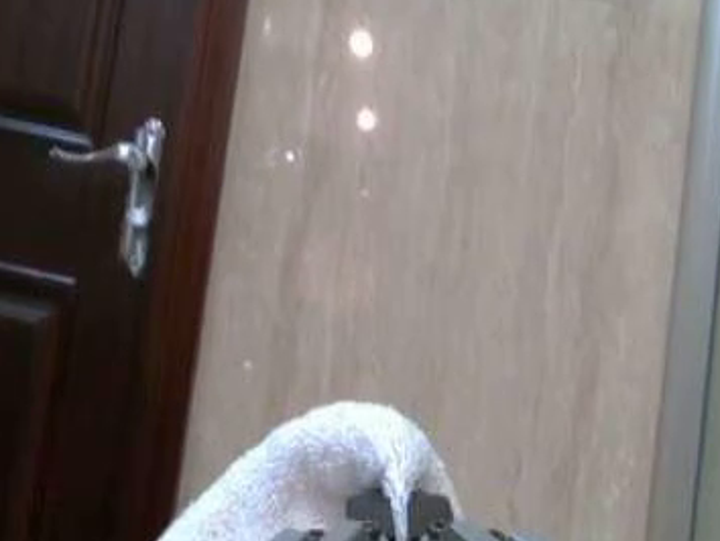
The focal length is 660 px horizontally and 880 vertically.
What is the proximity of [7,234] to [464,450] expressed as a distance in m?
0.62

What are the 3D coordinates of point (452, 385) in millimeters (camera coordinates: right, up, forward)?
(108, -99, 755)

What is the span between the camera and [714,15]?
78.0 cm

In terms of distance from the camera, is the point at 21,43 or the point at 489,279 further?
the point at 21,43

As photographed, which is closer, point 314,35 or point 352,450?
point 352,450

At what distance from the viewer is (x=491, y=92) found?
0.78m

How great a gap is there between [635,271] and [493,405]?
20.8 centimetres

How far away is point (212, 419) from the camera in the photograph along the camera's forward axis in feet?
2.44

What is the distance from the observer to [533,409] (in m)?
0.76

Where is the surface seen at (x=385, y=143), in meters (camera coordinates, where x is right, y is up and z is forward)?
(0.031, 0.112, 0.773)

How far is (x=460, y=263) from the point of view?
76.6 centimetres

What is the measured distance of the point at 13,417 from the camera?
2.757ft

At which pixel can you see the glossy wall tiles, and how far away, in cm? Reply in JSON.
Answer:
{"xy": [499, 143], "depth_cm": 77.7}

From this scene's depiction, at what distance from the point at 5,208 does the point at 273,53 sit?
39.7 cm

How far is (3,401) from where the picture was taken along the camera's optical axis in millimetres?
842

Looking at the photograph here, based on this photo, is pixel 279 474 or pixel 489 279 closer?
pixel 279 474

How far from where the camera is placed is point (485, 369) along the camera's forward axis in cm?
75.8

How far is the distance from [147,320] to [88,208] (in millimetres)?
203
